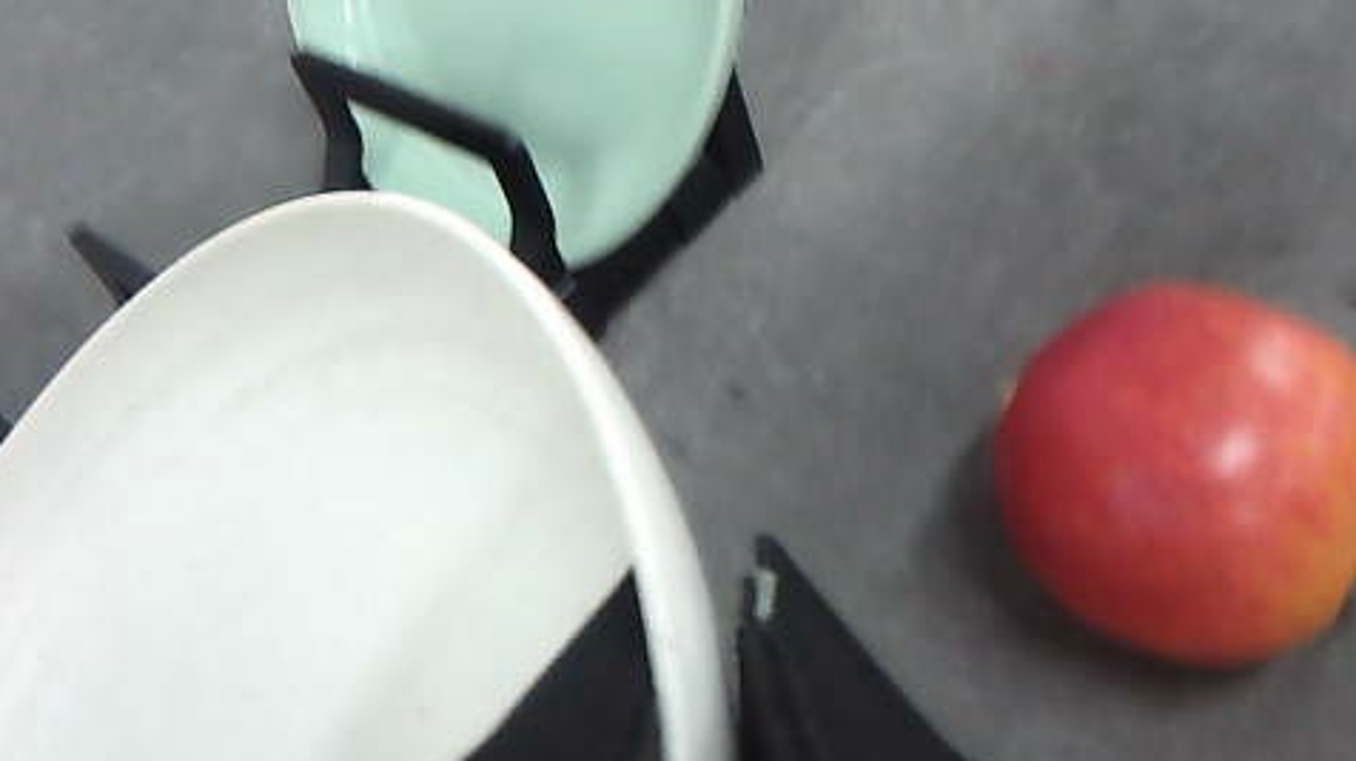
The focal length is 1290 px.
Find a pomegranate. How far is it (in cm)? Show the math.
Position in the image: (1192, 451)
Endpoints: (1119, 298), (1283, 649)
Apparent size = √((1283 − 1119)² + (649 − 298)²) = 387 px
Real size ≈ 7.7 cm
Depth = focal length × real size ÷ apparent size = 1290 × 7.7 ÷ 387 = 25.7 cm
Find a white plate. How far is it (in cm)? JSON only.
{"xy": [329, 488], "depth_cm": 17.9}
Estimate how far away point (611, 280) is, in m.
0.405
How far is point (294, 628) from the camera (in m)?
0.181
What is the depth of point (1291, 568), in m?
0.250
